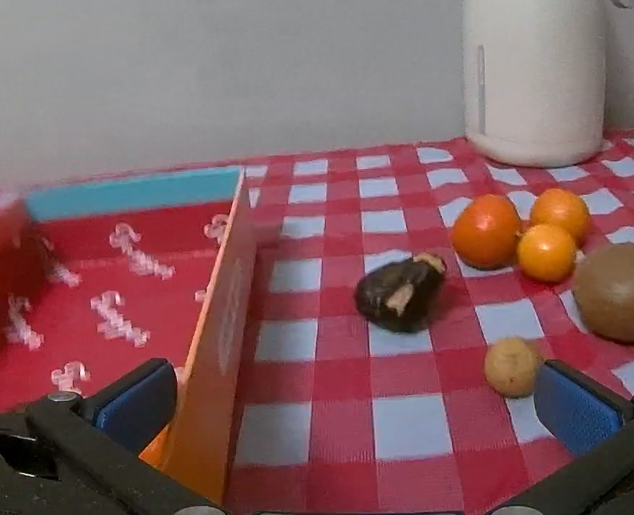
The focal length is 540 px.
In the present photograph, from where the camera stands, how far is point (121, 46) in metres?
0.53

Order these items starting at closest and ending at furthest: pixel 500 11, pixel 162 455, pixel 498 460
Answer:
pixel 162 455 < pixel 498 460 < pixel 500 11

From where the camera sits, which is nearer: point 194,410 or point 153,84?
point 194,410

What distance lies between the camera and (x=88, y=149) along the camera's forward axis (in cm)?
58.5

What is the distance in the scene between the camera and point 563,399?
4.65 inches

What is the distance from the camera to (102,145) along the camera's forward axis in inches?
22.89

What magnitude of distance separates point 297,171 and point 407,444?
32.1 cm

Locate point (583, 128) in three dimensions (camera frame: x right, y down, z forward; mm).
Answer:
(227, -109, 415)

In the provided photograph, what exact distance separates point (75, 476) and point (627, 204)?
0.39 meters

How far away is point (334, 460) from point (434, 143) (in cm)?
37.0

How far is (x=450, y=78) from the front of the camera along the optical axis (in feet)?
1.74

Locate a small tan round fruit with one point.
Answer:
[513,367]

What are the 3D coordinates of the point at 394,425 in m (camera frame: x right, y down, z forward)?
(0.031, 0.069, 0.214)

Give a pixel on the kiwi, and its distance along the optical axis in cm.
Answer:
(632, 301), 21.4 cm

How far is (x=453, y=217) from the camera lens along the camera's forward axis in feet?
1.21

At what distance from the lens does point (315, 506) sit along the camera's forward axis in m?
0.18

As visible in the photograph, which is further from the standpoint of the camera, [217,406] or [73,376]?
[73,376]

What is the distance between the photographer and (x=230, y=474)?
20.1 centimetres

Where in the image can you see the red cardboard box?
[230,311]

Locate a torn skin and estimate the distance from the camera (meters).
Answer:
(402, 296), 0.252 meters

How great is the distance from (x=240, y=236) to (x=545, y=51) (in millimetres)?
284
